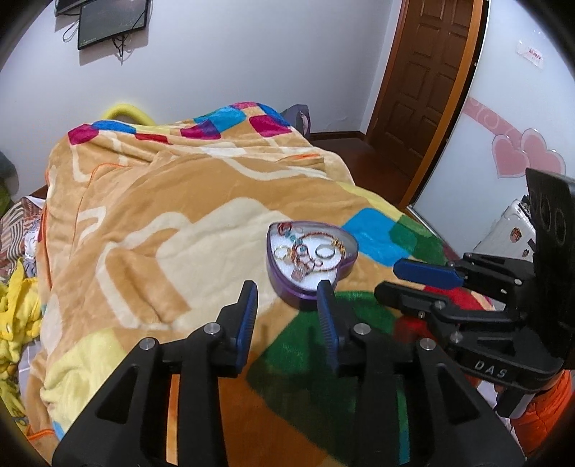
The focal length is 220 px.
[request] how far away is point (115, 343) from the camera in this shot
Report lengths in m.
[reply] 0.118 m
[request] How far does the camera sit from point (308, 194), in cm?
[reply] 34.2 cm
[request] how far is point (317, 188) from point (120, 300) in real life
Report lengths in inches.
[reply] 12.7 in
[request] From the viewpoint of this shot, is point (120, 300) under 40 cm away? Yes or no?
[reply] yes
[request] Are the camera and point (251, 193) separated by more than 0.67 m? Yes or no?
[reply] no
